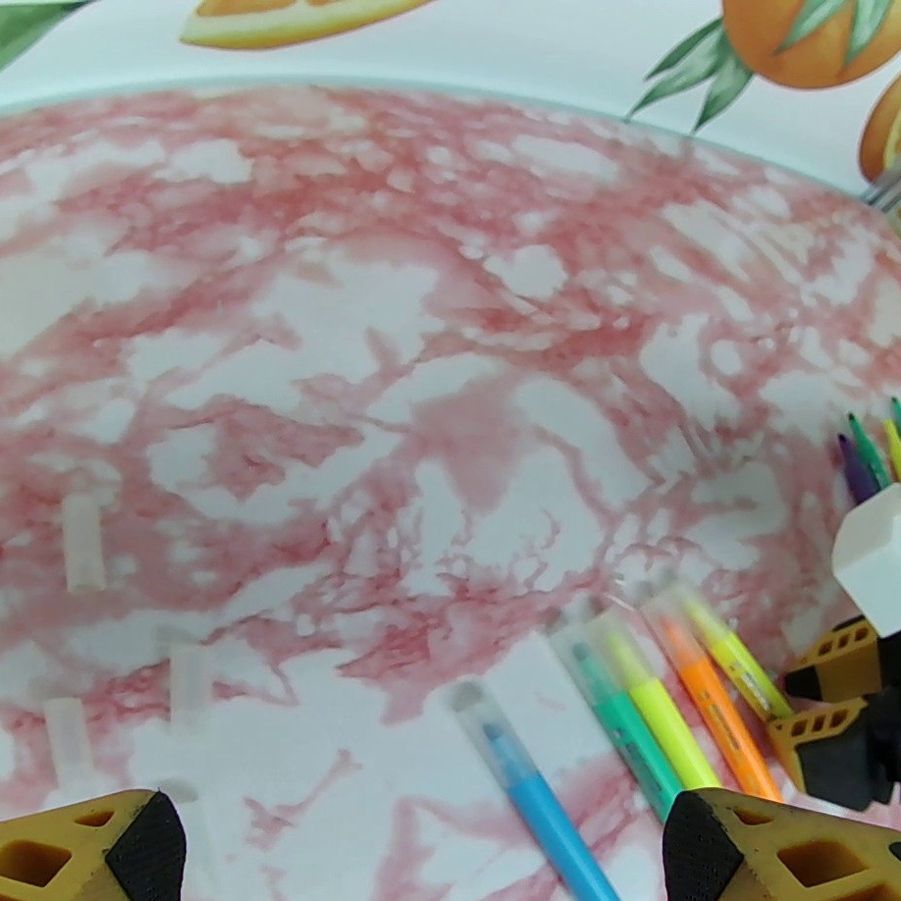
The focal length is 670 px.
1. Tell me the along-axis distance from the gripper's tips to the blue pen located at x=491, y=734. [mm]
116 millimeters.
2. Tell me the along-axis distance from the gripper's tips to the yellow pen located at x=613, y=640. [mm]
151 millimeters.
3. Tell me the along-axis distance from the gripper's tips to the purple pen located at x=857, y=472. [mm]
262 millimeters.
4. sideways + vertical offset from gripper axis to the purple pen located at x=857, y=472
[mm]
305 millimeters right and 64 millimeters down.
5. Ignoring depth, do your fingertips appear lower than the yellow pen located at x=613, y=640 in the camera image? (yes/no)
Yes.
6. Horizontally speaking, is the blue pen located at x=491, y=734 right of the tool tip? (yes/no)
Yes.
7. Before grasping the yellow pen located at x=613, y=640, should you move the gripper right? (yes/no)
Yes.
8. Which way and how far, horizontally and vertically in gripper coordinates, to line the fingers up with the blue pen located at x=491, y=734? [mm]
38 millimeters right and 108 millimeters down.
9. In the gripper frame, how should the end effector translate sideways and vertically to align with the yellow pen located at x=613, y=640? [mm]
94 millimeters right and 92 millimeters down.
